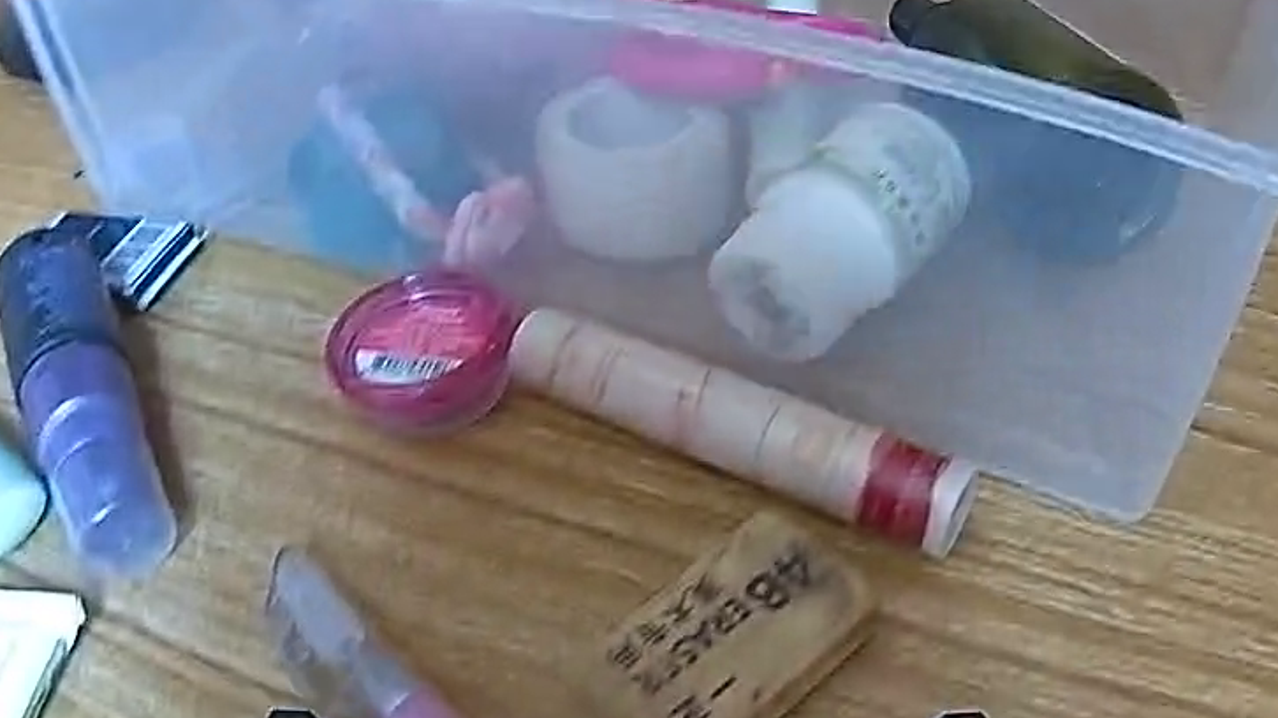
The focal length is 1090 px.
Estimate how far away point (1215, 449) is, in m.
0.174
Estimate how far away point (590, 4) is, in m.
0.145
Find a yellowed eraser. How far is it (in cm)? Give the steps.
Position in the image: (724, 652)
Edges: (680, 579), (788, 711)
Size in pixels = sqrt((788 - 680)**2 + (711 - 579)**2) = 171 px
True size ~ 2.4 cm
Depth = focal length * true size / size in pixels = 1090 * 2.4 / 171 = 15.3 cm
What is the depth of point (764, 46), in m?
0.135
